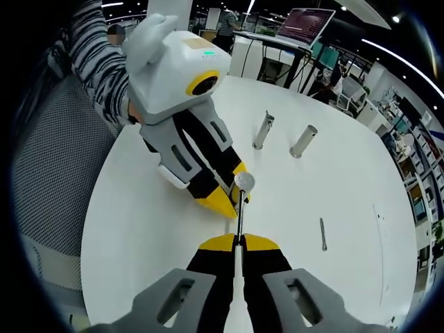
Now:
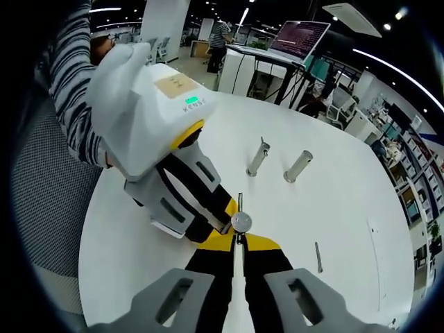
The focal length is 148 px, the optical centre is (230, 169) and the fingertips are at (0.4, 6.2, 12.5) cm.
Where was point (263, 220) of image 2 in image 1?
[268, 192]
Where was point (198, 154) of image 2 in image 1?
[213, 114]
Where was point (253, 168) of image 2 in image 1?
[259, 142]
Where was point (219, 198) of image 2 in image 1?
[228, 159]
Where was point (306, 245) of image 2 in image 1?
[311, 221]
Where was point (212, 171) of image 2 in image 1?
[225, 133]
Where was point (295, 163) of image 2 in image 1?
[300, 138]
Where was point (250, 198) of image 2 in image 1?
[255, 168]
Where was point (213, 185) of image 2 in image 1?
[224, 145]
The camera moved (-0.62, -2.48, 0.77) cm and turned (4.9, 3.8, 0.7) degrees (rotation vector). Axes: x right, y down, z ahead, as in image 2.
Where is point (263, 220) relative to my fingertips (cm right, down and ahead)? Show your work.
Match in image 1: (268, 192)
Lens distortion: too large to triangulate
Depth by eye ≈ 19.5 cm
Right of the camera ≈ 4.7 cm
Down from the camera ≈ 7.2 cm
Offset = (right, down, depth) - fingertips = (4.7, 7.2, 19.5) - (0.4, 6.2, 12.5) = (4.3, 1.0, 7.0) cm
Between the fingers? no
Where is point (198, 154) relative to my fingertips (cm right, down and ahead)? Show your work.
Match in image 1: (213, 114)
Lens distortion: too large to triangulate
Depth by eye ≈ 14.6 cm
Right of the camera ≈ -3.3 cm
Down from the camera ≈ -1.6 cm
Offset = (right, down, depth) - fingertips = (-3.3, -1.6, 14.6) - (0.4, 6.2, 12.5) = (-3.7, -7.8, 2.1) cm
Between the fingers? no
